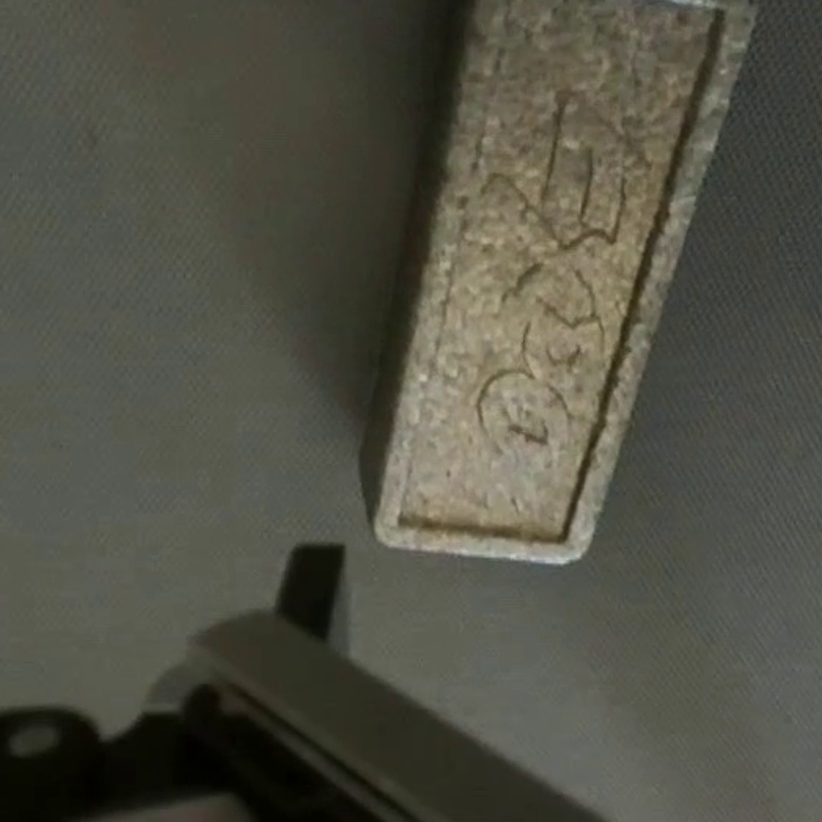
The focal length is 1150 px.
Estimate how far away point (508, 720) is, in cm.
31.4
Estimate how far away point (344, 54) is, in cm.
22.4
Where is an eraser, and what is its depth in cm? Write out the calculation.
Pixel: (557, 263)
Edges: (423, 217), (670, 279)
Span in pixels = √((670 − 423)² + (279 − 217)²) = 255 px
Physical span ≈ 4.9 cm
Distance from the camera = focal length × physical span / span in pixels = 1150 × 4.9 / 255 = 22.1 cm
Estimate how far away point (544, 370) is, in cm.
23.3
